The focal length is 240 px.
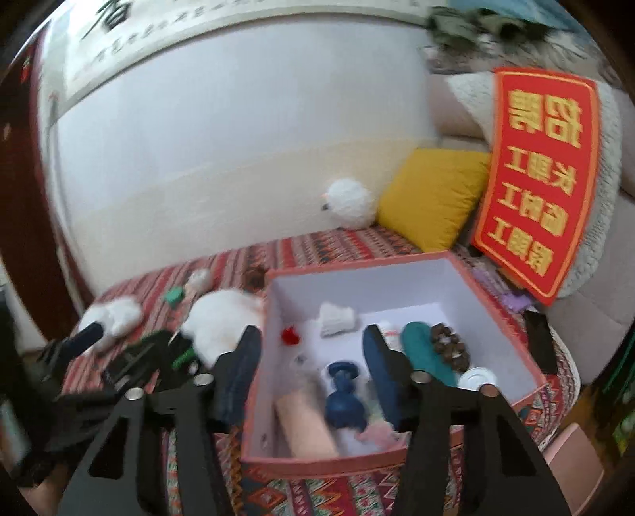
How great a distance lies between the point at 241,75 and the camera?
59.7cm

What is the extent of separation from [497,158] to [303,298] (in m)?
0.517

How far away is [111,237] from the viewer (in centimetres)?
77.2

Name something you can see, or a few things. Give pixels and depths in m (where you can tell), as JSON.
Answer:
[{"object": "round white plush", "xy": [349, 203], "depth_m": 0.788}, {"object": "white cup", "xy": [336, 320], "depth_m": 0.426}, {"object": "yellow cushion", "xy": [433, 195], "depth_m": 0.624}, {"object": "pink-rimmed box", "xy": [482, 308], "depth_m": 0.294}, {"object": "red sign", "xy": [540, 179]}, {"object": "black phone", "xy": [542, 347]}]

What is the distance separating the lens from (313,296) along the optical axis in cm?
43.8

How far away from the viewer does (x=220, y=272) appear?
0.700 metres

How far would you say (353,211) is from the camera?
799 mm

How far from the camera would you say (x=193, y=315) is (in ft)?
1.416

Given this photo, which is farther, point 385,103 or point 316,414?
point 385,103

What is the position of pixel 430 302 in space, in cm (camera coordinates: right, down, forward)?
(23.7, 6.5, 45.3)

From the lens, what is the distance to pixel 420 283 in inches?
16.70

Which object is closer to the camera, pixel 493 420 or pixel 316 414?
pixel 493 420

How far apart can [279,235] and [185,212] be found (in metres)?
0.364

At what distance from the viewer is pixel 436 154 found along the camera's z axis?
62.4 centimetres

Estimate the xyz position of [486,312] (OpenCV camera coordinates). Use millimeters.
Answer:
(250, 62, 284)

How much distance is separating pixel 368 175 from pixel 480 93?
0.511m

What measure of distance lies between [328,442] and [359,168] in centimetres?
82.7

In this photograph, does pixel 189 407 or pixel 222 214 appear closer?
pixel 189 407
